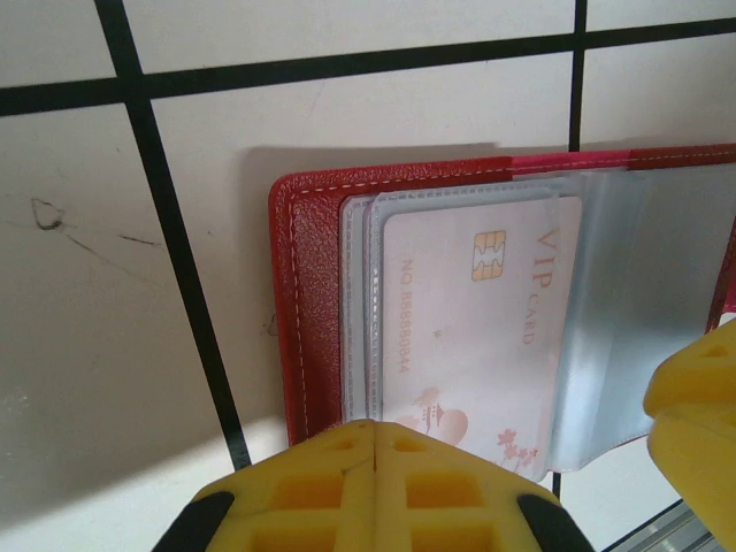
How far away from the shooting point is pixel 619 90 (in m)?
0.119

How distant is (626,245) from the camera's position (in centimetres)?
12.3

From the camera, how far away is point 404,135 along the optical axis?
3.81 inches

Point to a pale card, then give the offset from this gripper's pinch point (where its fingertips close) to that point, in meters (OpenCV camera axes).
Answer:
(472, 334), offset (0.024, -0.021, 0.013)

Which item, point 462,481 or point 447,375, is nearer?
point 462,481

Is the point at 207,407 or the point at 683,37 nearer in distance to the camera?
the point at 207,407

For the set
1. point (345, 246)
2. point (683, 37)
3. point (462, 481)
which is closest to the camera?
point (462, 481)

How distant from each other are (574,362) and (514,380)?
0.023 meters

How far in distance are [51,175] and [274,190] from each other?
0.118 ft

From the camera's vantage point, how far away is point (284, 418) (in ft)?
0.346

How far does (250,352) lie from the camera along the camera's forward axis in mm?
97

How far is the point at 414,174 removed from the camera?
9.4cm

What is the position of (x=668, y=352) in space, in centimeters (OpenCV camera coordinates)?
(9.9, 2.4, 14.8)

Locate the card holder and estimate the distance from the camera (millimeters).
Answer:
(305, 311), 93 millimeters

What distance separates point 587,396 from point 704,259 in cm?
5.8

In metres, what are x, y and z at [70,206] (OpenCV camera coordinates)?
(-0.049, -0.012, 0.075)

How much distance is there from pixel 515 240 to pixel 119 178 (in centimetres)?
8.1

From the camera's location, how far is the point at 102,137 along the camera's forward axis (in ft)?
0.244

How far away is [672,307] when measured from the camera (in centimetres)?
14.1
